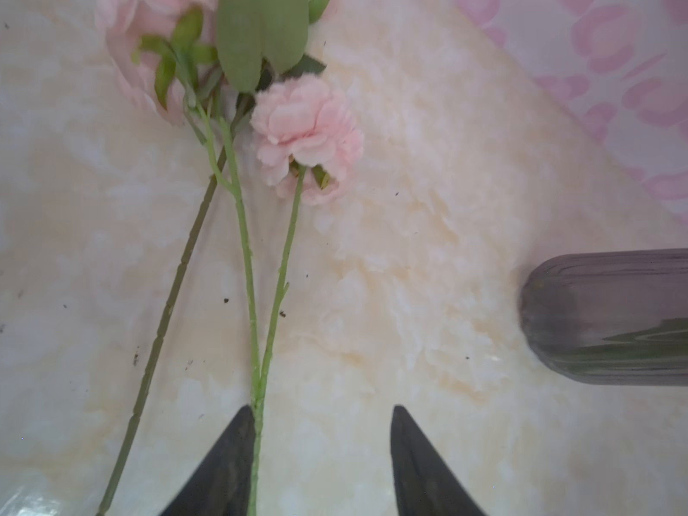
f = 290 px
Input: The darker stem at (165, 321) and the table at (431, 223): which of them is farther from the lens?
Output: table
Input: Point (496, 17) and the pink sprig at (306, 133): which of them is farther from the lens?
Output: point (496, 17)
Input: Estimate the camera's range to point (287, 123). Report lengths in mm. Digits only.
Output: 162
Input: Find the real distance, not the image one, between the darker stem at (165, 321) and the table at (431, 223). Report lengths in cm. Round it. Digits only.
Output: 21
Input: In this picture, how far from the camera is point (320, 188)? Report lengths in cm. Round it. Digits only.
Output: 19
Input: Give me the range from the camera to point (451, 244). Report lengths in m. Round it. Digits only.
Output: 0.26
